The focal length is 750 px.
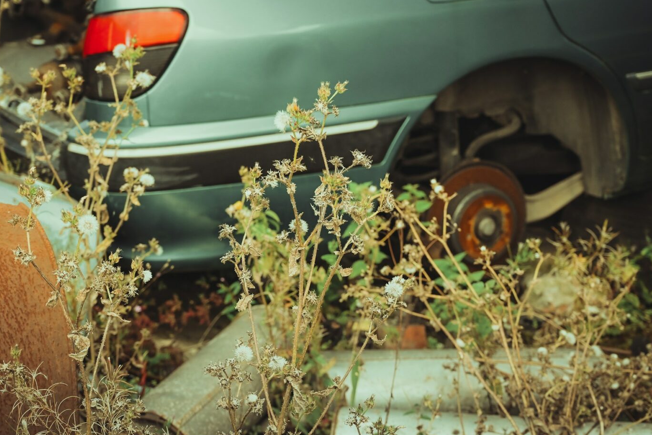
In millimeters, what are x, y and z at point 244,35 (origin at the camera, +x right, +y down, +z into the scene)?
(-260, -578, 2388)

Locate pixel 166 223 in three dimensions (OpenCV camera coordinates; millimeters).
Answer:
(-529, 19, 2506)

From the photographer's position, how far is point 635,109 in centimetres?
300

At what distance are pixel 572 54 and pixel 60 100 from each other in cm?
233

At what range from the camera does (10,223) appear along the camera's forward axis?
1507mm

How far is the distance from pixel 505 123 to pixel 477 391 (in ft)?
4.70

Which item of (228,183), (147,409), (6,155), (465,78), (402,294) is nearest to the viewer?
(402,294)

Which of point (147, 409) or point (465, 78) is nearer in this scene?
point (147, 409)

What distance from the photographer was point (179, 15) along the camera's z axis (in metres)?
2.37

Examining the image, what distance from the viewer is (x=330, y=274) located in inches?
55.0

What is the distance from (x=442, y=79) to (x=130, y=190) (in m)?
1.17

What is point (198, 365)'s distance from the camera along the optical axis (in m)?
2.24

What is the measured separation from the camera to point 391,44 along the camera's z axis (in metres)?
2.54

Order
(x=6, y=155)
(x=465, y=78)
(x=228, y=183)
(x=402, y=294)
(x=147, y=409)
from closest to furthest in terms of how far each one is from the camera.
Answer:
(x=402, y=294) < (x=147, y=409) < (x=228, y=183) < (x=465, y=78) < (x=6, y=155)

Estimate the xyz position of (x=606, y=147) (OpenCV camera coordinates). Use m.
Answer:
(1.19, -0.30, 3.16)

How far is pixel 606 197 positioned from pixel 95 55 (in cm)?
218

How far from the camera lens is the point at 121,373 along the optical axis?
169cm

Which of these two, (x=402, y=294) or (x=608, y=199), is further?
(x=608, y=199)

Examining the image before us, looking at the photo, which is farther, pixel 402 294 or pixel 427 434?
pixel 427 434

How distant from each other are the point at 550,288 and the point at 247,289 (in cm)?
207

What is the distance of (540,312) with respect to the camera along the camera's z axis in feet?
9.91

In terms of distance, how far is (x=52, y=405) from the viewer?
1617mm

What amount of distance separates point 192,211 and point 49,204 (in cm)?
45
